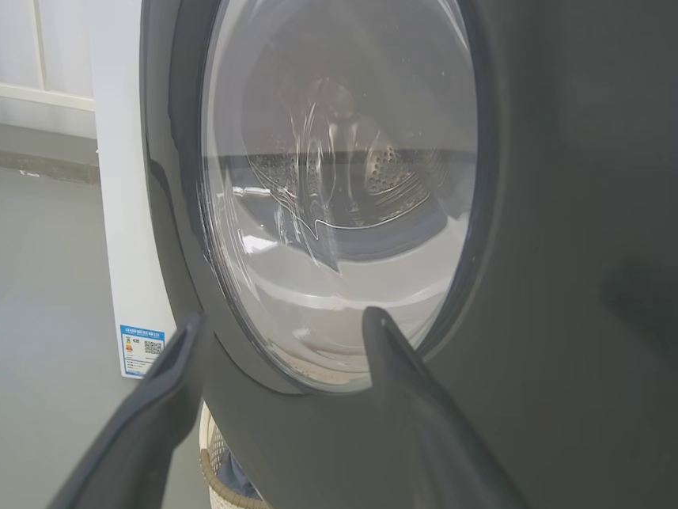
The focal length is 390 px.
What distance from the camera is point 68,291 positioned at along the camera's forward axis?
0.71 metres

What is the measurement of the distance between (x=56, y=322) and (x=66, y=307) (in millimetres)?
41

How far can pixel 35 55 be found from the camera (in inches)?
37.61

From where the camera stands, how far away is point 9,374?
21.16 inches

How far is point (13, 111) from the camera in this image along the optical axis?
42.23 inches

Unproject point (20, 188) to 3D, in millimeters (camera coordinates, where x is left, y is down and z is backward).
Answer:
(902, -186, -999)

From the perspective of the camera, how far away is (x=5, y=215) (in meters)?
0.87

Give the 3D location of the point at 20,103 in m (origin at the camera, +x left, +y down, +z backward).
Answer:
(0.964, -0.460, -1.063)

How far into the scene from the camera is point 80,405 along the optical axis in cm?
53.0

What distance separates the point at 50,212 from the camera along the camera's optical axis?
927 millimetres

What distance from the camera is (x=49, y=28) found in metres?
0.93

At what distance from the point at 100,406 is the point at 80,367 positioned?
89mm

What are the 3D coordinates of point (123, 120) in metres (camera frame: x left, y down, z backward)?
(0.231, -0.143, -0.391)

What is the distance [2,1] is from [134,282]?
3.262ft

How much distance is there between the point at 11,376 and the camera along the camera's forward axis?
536 millimetres

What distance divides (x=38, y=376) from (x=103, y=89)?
0.46 meters
